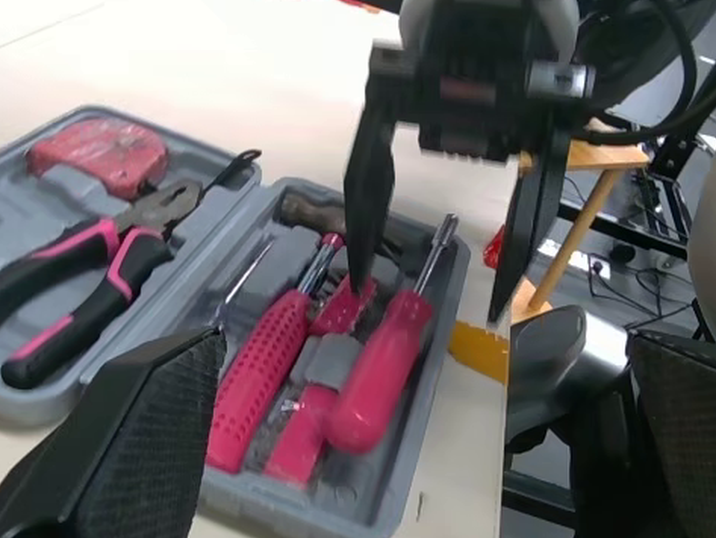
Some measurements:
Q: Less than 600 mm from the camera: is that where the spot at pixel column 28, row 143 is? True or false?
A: True.
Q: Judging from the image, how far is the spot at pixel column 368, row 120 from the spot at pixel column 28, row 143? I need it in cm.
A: 21.0 cm.
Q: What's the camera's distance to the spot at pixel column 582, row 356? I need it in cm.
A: 40.3 cm.
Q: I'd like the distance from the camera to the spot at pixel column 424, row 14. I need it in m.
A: 0.200 m.
